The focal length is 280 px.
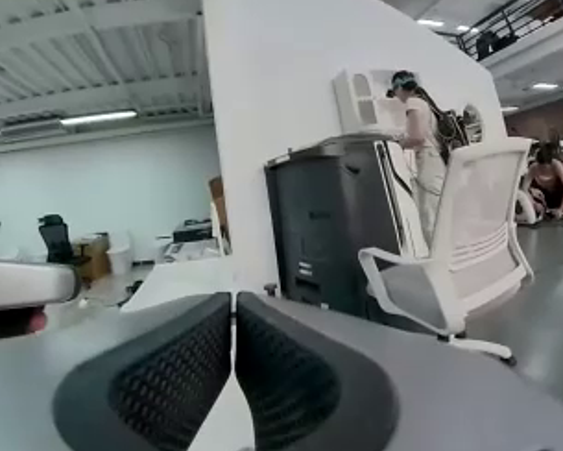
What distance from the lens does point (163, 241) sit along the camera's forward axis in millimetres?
4646

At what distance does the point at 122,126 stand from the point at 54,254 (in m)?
2.440

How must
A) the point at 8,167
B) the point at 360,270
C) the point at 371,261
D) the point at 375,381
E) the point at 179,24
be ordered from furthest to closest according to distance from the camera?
1. the point at 8,167
2. the point at 179,24
3. the point at 360,270
4. the point at 371,261
5. the point at 375,381

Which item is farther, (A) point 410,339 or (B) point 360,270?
(B) point 360,270

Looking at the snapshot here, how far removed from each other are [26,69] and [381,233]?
391.3cm

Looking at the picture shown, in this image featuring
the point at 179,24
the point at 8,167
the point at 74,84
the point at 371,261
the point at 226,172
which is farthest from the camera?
the point at 8,167

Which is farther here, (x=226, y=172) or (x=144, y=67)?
(x=144, y=67)

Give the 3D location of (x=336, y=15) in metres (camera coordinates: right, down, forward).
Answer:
(0.700, -2.268, 2.547)

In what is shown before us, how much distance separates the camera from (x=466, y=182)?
2.371 ft

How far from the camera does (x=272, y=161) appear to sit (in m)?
1.479

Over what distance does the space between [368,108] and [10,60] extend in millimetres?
3870

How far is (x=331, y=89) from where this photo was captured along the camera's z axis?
8.289 ft

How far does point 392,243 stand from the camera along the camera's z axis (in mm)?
1361

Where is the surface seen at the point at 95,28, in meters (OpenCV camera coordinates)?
(-1.540, -1.586, 1.612)

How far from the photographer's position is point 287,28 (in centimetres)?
235.8

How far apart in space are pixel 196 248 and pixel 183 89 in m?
2.647

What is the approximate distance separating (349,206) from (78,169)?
15.992 ft

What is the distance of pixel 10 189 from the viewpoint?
373.4 centimetres

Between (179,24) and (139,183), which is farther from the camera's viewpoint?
(139,183)

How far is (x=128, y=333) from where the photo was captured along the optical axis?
77 mm

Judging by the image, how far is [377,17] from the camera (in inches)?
106.76

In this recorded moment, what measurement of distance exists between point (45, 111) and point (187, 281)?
4176 millimetres

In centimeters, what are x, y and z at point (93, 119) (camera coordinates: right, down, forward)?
(-285.5, -151.6, 341.8)
